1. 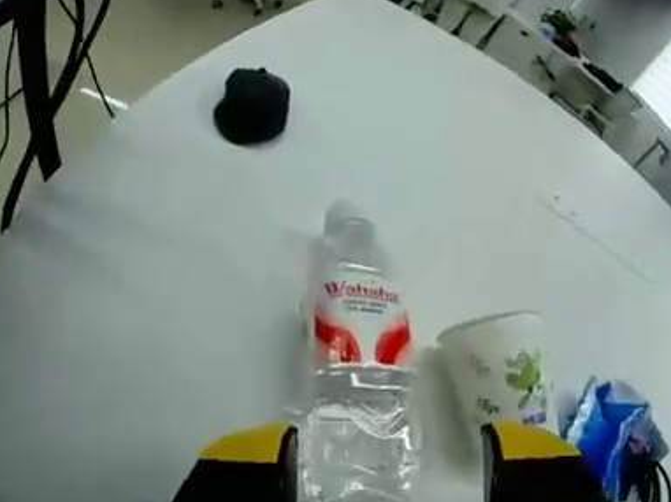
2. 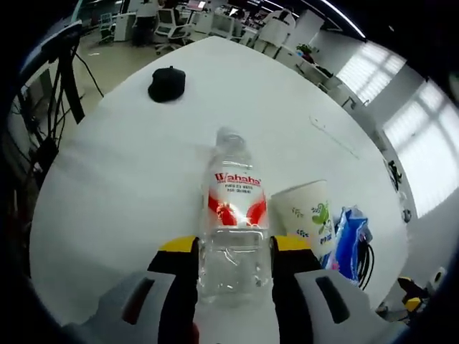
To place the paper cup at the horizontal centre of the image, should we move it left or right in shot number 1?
Left

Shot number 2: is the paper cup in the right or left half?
Right

